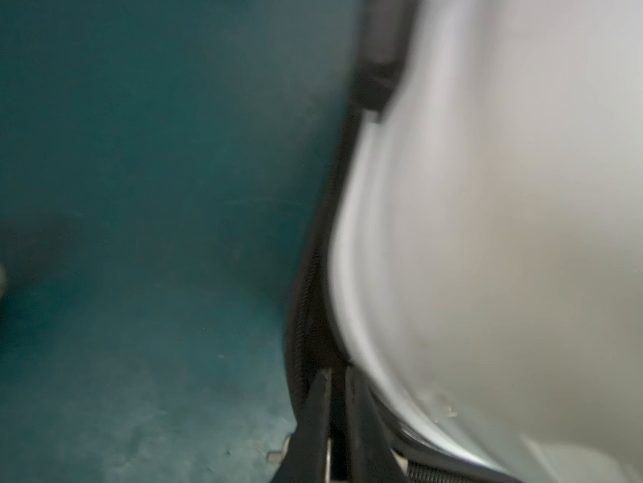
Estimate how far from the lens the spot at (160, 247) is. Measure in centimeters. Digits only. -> 20.4
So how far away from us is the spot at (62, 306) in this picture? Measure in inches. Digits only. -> 7.2
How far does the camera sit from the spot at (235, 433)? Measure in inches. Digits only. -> 7.4
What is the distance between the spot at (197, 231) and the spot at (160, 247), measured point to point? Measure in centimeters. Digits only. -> 2.6
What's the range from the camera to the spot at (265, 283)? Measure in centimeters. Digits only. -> 21.6
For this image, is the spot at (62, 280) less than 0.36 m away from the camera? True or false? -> True.
